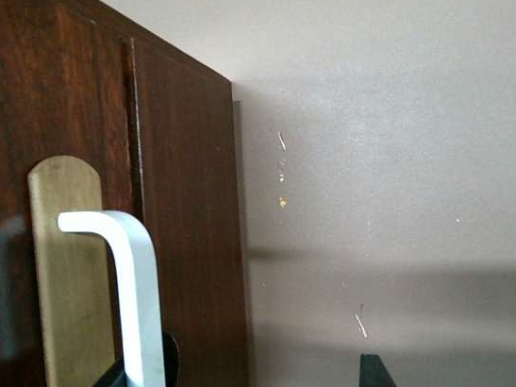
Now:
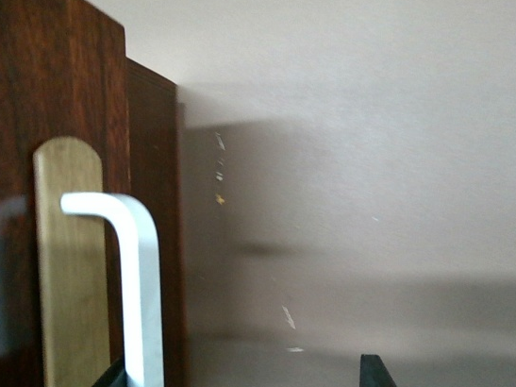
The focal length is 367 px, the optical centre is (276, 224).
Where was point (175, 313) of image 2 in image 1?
[239, 322]
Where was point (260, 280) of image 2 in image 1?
[329, 286]
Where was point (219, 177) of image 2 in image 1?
[281, 179]
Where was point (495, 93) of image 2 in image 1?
out of view
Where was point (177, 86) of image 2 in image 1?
[233, 83]
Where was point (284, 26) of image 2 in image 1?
[350, 14]
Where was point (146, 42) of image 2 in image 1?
[198, 38]
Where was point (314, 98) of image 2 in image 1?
[386, 90]
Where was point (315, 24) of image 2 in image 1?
[386, 9]
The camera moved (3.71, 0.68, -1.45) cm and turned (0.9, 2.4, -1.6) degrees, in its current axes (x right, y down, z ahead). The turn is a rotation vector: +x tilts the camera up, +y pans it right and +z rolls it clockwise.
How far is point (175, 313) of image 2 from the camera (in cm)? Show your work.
Same point in image 1: (239, 322)
Lens distortion: small
With the camera's turn undone = (239, 322) rotated by (-0.9, -2.4, 1.6) degrees = (220, 327)
Disparity in x = 220 - 175 = 45 px
Pixels from centre = 220 - 276 = -56 px
Depth = (focal length * move right - pixels from centre * move ahead) / disparity = (367 * 3.71 - (-56) * (-1.45)) / 45 = (1361.57 - 81.2) / 45 = 1280.37 / 45 = 28.5 cm
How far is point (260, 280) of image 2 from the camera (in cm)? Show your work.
Same point in image 1: (329, 286)
Lens distortion: small
With the camera's turn undone = (329, 286) rotated by (-0.9, -2.4, 1.6) degrees = (312, 293)
Disparity in x = 312 - 260 = 52 px
Pixels from centre = 312 - 276 = 36 px
Depth = (focal length * move right - pixels from centre * move ahead) / disparity = (367 * 3.71 - 36 * (-1.45)) / 52 = (1361.57 - (-52.2)) / 52 = 1413.77 / 52 = 27.2 cm
